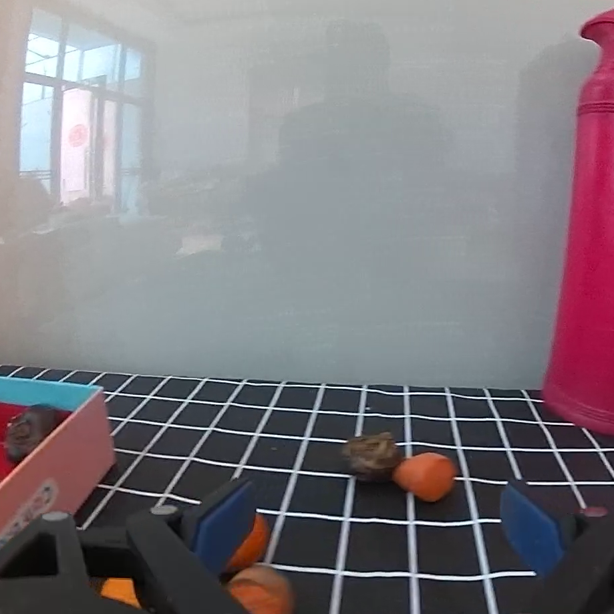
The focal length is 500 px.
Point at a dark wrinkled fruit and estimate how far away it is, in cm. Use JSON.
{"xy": [371, 455], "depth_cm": 32.4}
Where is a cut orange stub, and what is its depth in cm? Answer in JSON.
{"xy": [260, 588], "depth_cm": 19.8}
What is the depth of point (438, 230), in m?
0.471
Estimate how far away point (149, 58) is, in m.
0.405
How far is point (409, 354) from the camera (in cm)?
51.2
